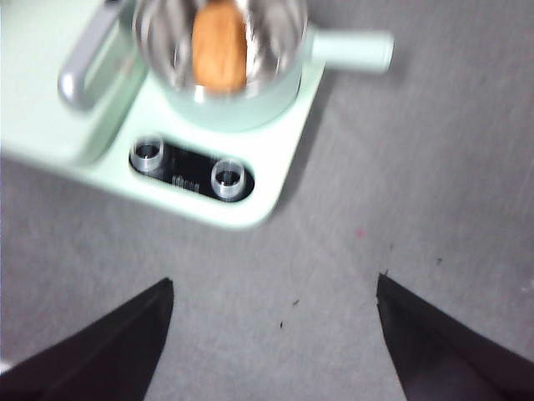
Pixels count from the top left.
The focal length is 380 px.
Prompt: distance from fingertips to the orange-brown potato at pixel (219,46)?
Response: about 274 millimeters

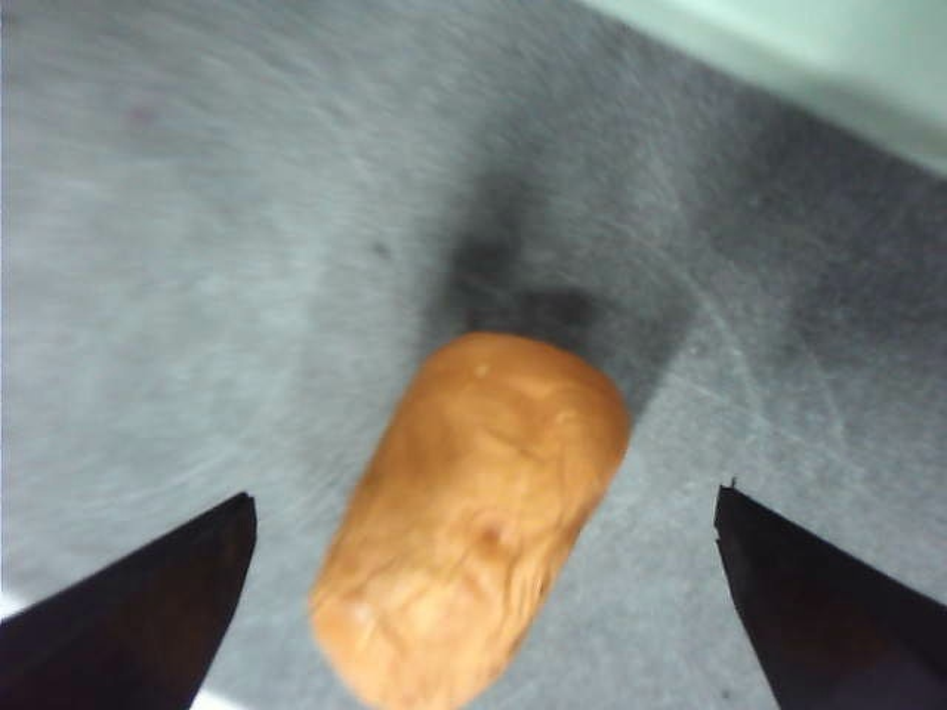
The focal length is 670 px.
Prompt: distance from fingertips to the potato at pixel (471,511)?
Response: about 4 millimeters

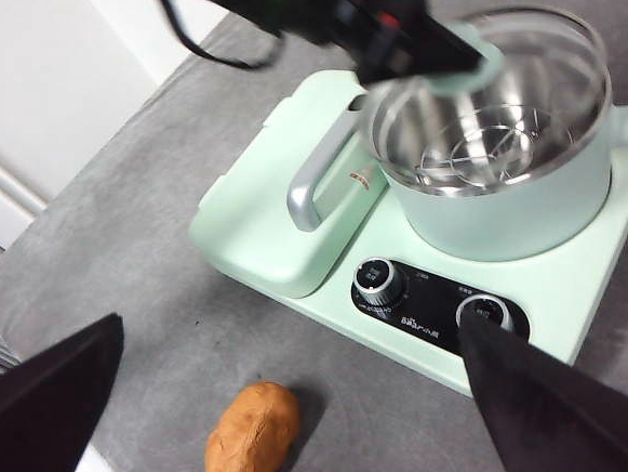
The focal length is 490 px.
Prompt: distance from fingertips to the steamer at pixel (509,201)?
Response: about 226 millimeters

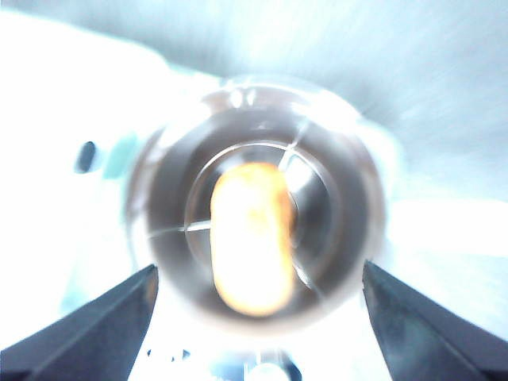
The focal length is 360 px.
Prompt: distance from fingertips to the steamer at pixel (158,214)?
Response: about 134 millimeters

